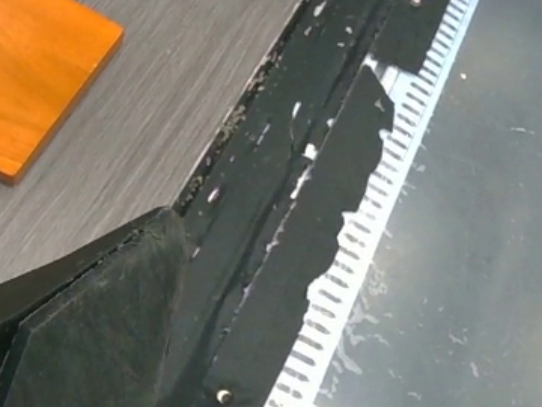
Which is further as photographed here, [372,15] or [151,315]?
[372,15]

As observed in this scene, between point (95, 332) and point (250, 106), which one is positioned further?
point (250, 106)

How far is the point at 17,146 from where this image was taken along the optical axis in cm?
40.8

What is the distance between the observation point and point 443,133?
50.8 cm

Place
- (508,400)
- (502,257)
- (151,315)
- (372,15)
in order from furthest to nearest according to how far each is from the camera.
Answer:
(372,15), (502,257), (508,400), (151,315)

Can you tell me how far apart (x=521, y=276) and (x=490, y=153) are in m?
0.104

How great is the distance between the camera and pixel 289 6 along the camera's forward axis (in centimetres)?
50.8

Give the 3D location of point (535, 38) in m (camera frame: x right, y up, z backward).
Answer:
(0.245, 0.153, -0.566)

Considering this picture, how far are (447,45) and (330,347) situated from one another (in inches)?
10.78

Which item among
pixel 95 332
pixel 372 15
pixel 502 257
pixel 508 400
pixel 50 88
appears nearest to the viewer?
pixel 95 332

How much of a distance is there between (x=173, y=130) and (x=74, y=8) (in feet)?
0.326

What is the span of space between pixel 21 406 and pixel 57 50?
14.67 inches

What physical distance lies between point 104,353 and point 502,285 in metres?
0.418

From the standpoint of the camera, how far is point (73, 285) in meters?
0.106

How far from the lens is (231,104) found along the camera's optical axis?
0.472m

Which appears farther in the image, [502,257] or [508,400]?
[502,257]

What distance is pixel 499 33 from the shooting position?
55.5cm

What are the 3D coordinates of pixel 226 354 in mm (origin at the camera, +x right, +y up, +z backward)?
(-25, -92, -419)

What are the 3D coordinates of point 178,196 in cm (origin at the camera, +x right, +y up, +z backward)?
(-5.8, 0.5, -44.4)

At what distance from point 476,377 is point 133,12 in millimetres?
353

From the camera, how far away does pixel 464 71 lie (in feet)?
1.747

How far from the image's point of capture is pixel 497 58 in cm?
54.6

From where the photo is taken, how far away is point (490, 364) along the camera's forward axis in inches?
18.04
